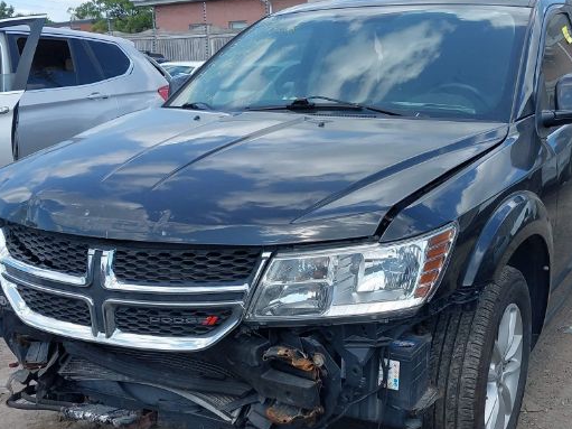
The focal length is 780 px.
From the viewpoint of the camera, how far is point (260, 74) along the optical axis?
4.06 m

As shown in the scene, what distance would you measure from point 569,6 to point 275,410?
125 inches

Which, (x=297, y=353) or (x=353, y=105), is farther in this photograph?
(x=353, y=105)

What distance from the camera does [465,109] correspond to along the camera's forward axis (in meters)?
3.37

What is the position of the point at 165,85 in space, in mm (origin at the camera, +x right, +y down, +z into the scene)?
(-1240, -1321, 8296)

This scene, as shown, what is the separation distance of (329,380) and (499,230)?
0.85m

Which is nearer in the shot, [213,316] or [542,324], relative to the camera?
[213,316]

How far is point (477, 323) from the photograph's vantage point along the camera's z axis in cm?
271

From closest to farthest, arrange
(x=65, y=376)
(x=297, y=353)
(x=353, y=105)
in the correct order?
(x=297, y=353) → (x=65, y=376) → (x=353, y=105)

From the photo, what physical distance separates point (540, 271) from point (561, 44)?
135 cm

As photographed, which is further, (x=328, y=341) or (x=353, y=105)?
(x=353, y=105)

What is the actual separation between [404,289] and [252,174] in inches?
27.6

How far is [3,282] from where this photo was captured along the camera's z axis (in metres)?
2.95

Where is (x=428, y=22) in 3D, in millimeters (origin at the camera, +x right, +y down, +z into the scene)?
(694, -931, 3846)

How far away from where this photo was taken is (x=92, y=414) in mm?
2896

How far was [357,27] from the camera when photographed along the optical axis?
399 cm

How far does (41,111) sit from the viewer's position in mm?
7059

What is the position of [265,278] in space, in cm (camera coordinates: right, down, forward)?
(-6, 20, 240)

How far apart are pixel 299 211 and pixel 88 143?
1.28m

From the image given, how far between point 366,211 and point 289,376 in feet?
1.88

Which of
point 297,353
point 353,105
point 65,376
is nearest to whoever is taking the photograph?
point 297,353

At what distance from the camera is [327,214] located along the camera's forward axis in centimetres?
244

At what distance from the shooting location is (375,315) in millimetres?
2357
